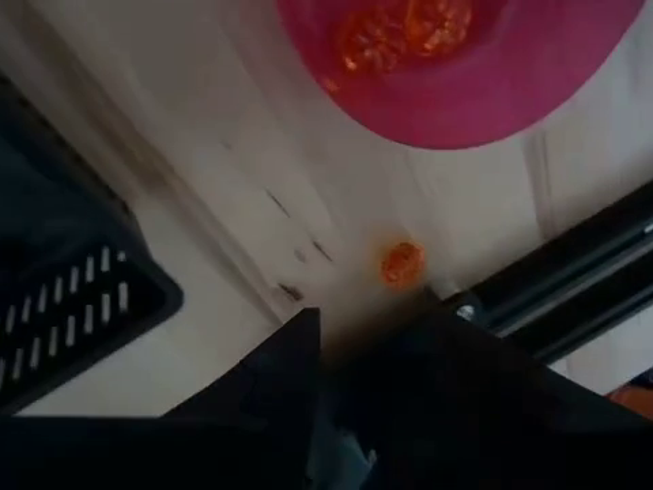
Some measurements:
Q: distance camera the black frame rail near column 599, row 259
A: That's 229 mm.
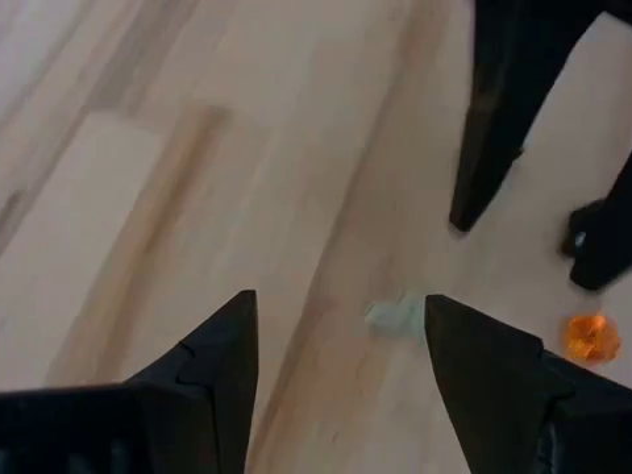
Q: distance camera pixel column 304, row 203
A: That's 211 mm.
